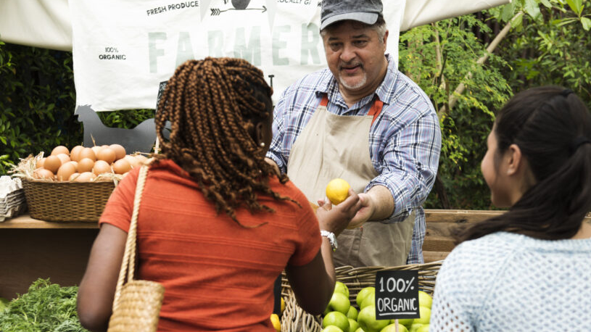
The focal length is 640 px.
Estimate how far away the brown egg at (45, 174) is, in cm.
312.7
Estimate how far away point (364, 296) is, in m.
3.111
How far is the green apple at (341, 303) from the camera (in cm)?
306.8
